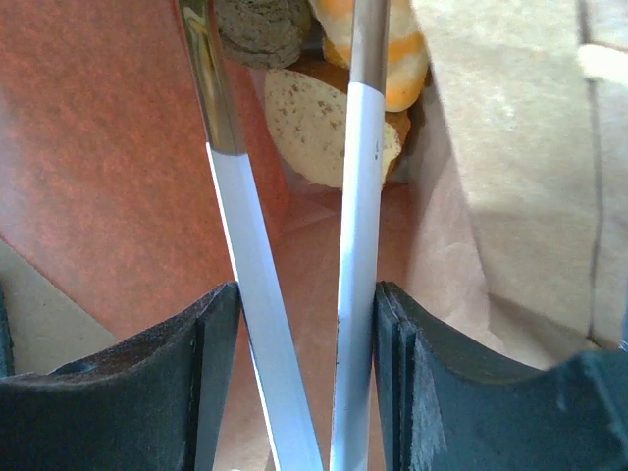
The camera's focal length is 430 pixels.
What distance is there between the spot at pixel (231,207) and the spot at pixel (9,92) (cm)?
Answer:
10.6 cm
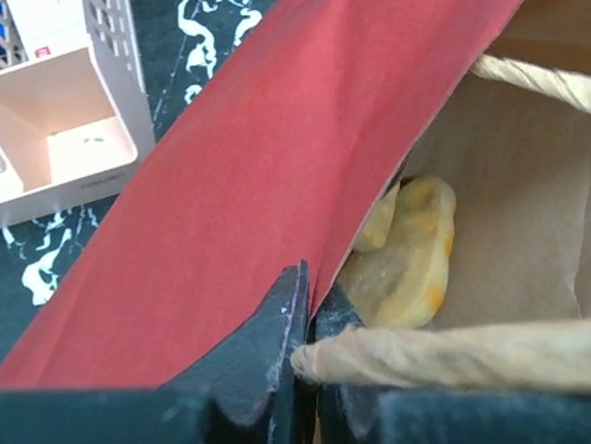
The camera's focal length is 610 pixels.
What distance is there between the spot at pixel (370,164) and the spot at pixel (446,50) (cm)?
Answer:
3.3 cm
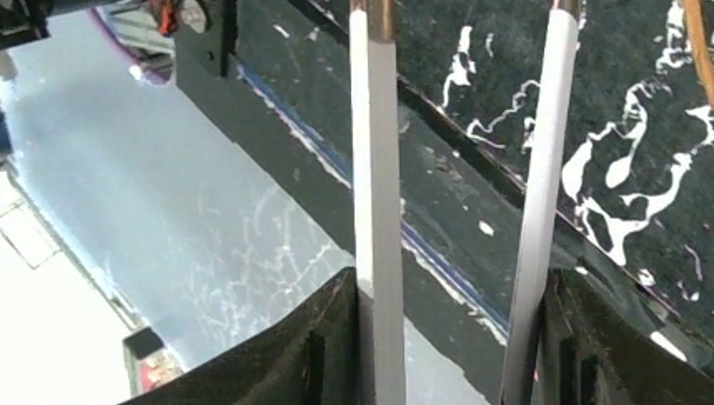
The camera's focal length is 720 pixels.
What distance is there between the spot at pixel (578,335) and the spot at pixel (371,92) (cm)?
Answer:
5.8 cm
